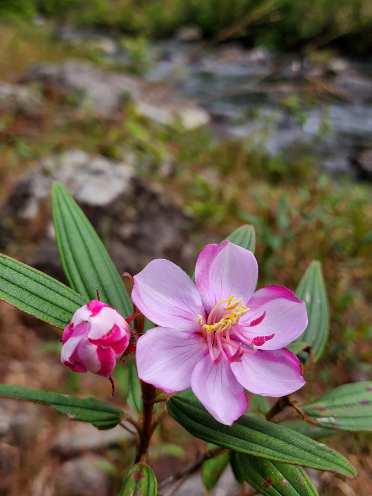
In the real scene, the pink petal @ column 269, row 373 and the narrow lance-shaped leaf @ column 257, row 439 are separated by 2 cm, point to point.
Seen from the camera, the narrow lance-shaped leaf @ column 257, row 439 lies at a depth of 15 cm.
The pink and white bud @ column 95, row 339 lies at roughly 14 cm from the camera.
